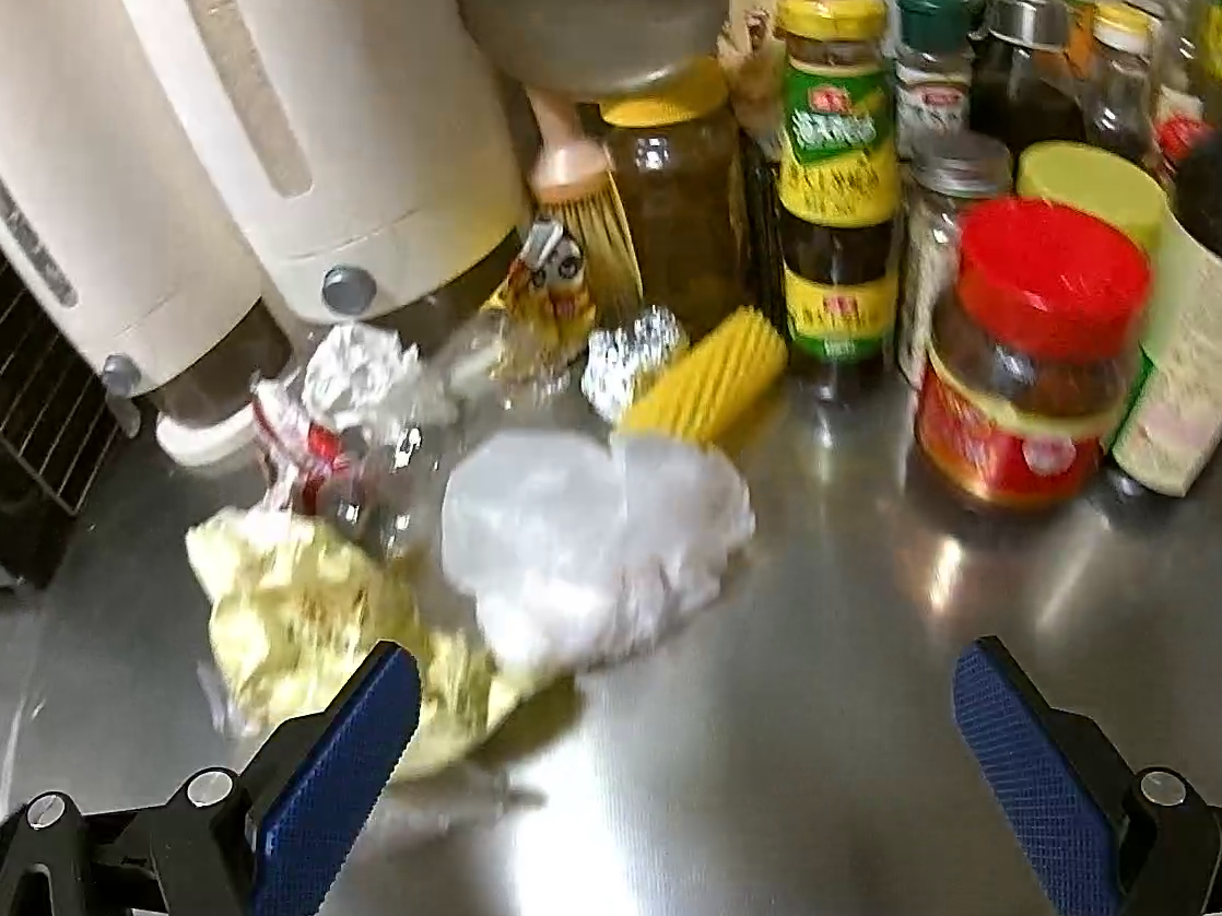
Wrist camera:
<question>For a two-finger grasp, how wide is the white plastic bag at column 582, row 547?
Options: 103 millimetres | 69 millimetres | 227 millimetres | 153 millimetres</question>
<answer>103 millimetres</answer>
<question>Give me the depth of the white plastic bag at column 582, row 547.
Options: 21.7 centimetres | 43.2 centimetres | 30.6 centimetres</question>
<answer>21.7 centimetres</answer>
